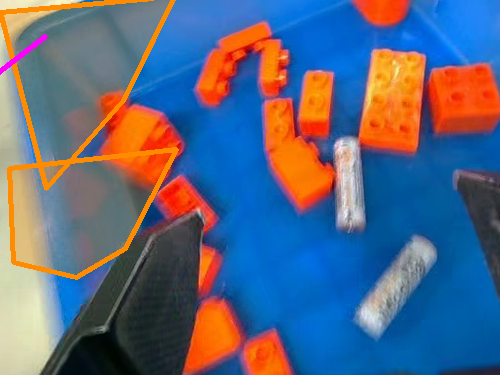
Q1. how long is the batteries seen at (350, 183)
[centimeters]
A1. 5.0 cm.

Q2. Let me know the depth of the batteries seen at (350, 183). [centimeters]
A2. 19.2 cm.

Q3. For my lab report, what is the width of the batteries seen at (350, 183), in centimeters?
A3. 1.4 cm.

